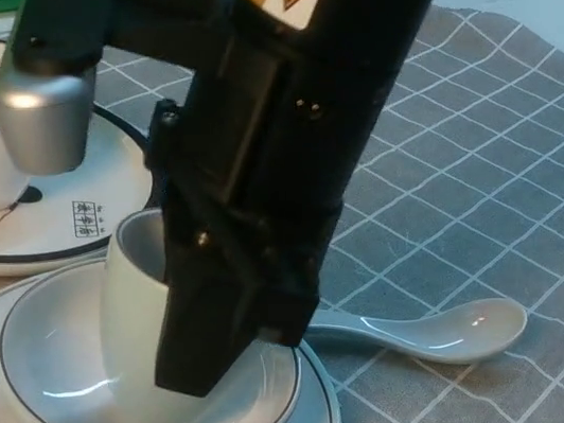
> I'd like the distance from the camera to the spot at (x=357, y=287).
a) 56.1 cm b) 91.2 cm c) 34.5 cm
a)
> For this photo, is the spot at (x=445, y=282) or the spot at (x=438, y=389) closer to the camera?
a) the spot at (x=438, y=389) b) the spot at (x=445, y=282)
a)
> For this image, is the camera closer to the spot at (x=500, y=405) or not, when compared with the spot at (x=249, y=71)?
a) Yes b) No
b)
